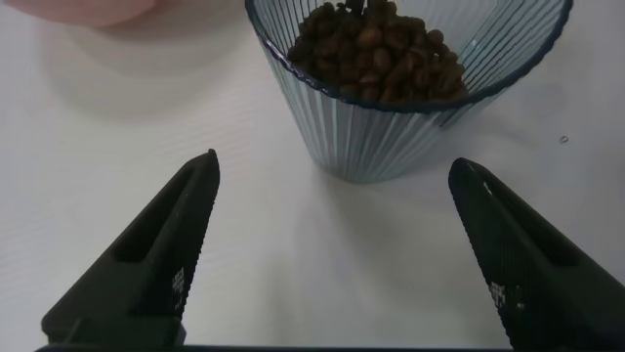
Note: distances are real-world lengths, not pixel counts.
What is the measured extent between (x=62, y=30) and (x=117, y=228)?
0.483 feet

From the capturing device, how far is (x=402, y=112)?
0.271 feet

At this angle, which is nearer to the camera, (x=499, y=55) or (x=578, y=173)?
(x=499, y=55)

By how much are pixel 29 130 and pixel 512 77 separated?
10.20 inches

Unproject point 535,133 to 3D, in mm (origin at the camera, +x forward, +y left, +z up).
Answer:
(183, -132, 27)

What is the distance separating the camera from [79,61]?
210 millimetres

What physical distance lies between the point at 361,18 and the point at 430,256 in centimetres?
12.8

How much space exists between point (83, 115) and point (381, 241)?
0.655 ft

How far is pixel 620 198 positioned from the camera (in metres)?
0.173

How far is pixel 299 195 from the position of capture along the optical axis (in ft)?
0.598

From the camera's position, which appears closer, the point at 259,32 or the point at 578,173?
the point at 259,32

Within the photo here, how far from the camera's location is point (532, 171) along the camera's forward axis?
0.178 m

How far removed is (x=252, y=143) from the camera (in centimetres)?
19.1

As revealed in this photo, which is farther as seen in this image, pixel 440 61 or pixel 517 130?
pixel 517 130

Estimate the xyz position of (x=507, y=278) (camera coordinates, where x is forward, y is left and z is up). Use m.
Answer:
(0.088, -0.055, -0.028)

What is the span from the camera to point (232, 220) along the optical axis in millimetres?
181

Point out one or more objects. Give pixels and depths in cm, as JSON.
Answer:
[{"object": "cup", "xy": [410, 127], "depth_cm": 9.3}, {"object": "solid", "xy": [376, 49], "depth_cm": 14.7}]

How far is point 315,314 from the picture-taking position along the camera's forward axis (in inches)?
6.56
